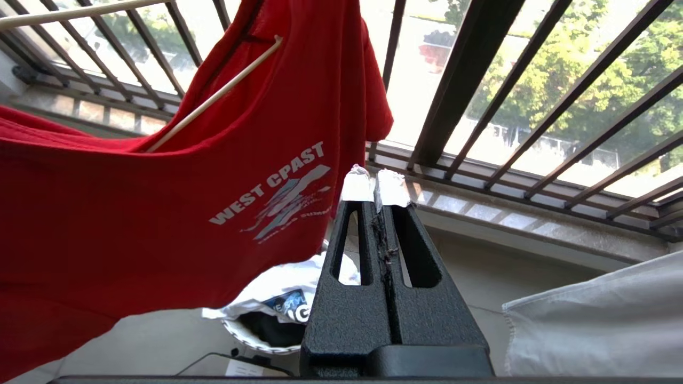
deeper of point 175,94 and the laundry basket: point 175,94
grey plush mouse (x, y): not in view
point 460,243 depth from viewpoint (inches): 50.3
